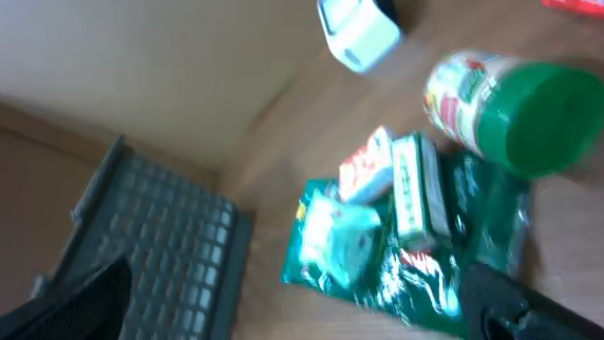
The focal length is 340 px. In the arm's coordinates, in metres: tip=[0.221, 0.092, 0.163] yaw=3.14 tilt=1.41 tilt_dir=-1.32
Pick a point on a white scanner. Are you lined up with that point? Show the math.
White scanner: at (357, 13)
Going straight down, the gripper lands: below the image
Error right in the image ~ -0.023 m
Error up in the image ~ 0.403 m
Image right, in the arm's axes = (cos(yaw), sin(yaw)) = (cos(3.14), sin(3.14)) = (-1.000, 0.002)
Image up, in the arm's axes = (-sin(yaw), cos(yaw)) = (-0.002, -1.000)
Move = error right * image right + error up * image up = -0.023 * (-1.000, 0.002) + 0.403 * (-0.002, -1.000) = (0.022, -0.403) m
Goal = tip + move = (0.221, 0.092) + (0.022, -0.403) = (0.243, -0.311) m
Distance to move = sqrt(0.022**2 + (-0.403)**2) = 0.404 m
Lined up (within 0.02 m)? 0.404 >= 0.02, so no
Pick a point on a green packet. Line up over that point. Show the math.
Green packet: at (333, 237)
Going straight down, the gripper lands: below the image
Error right in the image ~ -0.146 m
Error up in the image ~ 0.143 m
Image right, in the arm's axes = (cos(yaw), sin(yaw)) = (cos(3.14), sin(3.14)) = (-1.000, 0.002)
Image up, in the arm's axes = (-sin(yaw), cos(yaw)) = (-0.002, -1.000)
Move = error right * image right + error up * image up = -0.146 * (-1.000, 0.002) + 0.143 * (-0.002, -1.000) = (0.146, -0.143) m
Goal = tip + move = (0.221, 0.092) + (0.146, -0.143) = (0.367, -0.051) m
Distance to move = sqrt(0.146**2 + (-0.143)**2) = 0.204 m
Lined up before the move (within 0.02 m)? 0.204 >= 0.02, so no
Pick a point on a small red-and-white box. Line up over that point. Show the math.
Small red-and-white box: at (364, 166)
Going straight down, the gripper lands: below the image
Error right in the image ~ -0.092 m
Error up in the image ~ 0.196 m
Image right, in the arm's axes = (cos(yaw), sin(yaw)) = (cos(3.14), sin(3.14)) = (-1.000, 0.002)
Image up, in the arm's axes = (-sin(yaw), cos(yaw)) = (-0.002, -1.000)
Move = error right * image right + error up * image up = -0.092 * (-1.000, 0.002) + 0.196 * (-0.002, -1.000) = (0.092, -0.196) m
Goal = tip + move = (0.221, 0.092) + (0.092, -0.196) = (0.313, -0.104) m
Distance to move = sqrt(0.092**2 + (-0.196)**2) = 0.217 m
Lined up before the move (within 0.02 m)? 0.217 >= 0.02, so no
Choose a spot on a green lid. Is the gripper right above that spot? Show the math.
Green lid: at (515, 102)
Going straight down, the gripper lands: below the image
Error right in the image ~ 0.051 m
Error up in the image ~ 0.108 m
Image right, in the arm's axes = (cos(yaw), sin(yaw)) = (cos(3.14), sin(3.14)) = (-1.000, 0.002)
Image up, in the arm's axes = (-sin(yaw), cos(yaw)) = (-0.002, -1.000)
Move = error right * image right + error up * image up = 0.051 * (-1.000, 0.002) + 0.108 * (-0.002, -1.000) = (-0.051, -0.108) m
Goal = tip + move = (0.221, 0.092) + (-0.051, -0.108) = (0.170, -0.016) m
Distance to move = sqrt((-0.051)**2 + (-0.108)**2) = 0.119 m
Lined up (within 0.02 m)? 0.119 >= 0.02, so no
